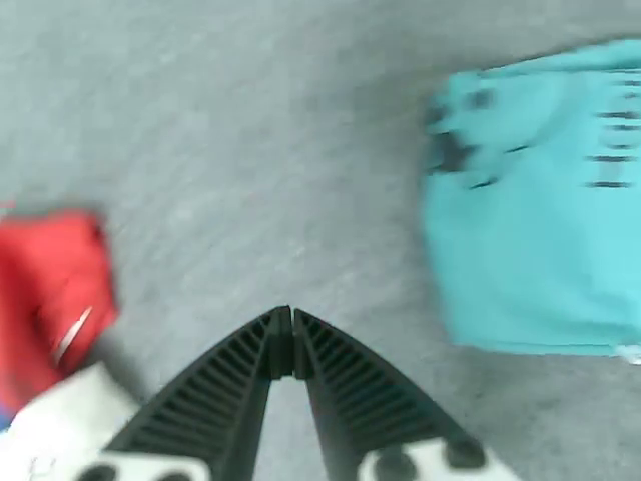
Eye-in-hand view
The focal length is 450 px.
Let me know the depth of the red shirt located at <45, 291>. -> 258 mm
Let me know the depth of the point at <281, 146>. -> 266 mm
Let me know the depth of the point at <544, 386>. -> 262 mm
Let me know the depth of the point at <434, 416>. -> 87 mm
